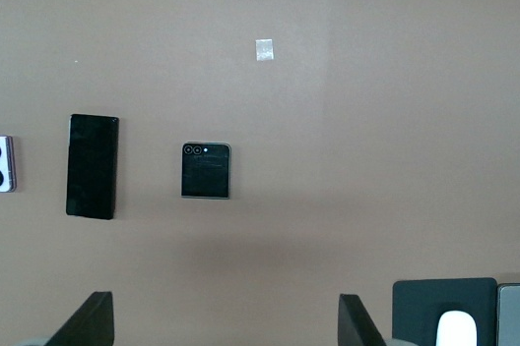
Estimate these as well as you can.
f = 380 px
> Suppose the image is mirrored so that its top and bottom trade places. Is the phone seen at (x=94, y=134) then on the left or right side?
left
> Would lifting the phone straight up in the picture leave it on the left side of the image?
yes
